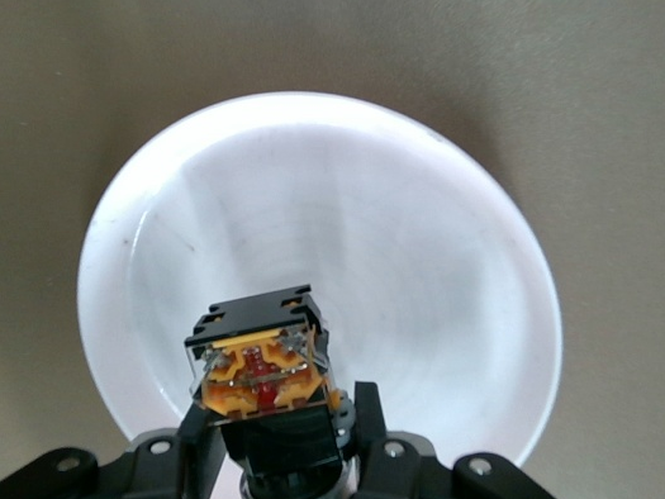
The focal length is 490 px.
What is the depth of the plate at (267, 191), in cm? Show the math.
Actual span: about 17.8 cm
Edges: (81, 254), (555, 292)
Span in pixels = sqrt((555 - 81)^2 + (292 - 254)^2) = 476 px
Distance from the camera = focal length * actual span / span in pixels = 490 * 17.8 / 476 = 18.3 cm
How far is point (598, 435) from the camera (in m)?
0.191
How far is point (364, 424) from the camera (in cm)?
13.0
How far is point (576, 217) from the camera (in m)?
0.171
